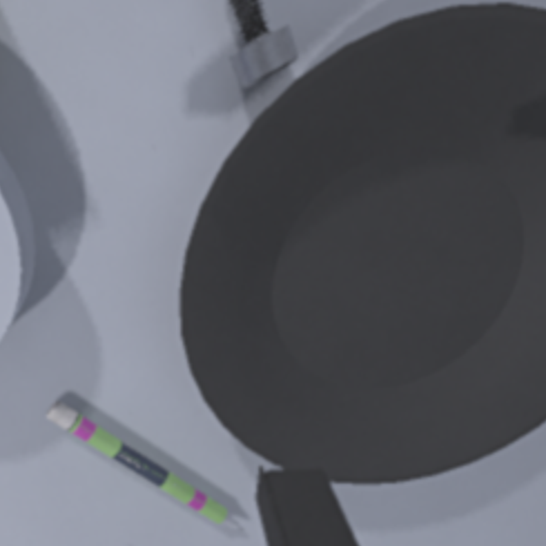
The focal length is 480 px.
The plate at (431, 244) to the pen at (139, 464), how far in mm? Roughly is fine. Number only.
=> 151
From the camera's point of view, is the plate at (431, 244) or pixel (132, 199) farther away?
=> plate at (431, 244)
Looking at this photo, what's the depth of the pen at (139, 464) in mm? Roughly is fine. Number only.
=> 199
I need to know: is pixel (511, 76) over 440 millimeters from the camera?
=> No
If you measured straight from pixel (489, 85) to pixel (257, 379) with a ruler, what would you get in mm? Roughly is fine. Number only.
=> 123
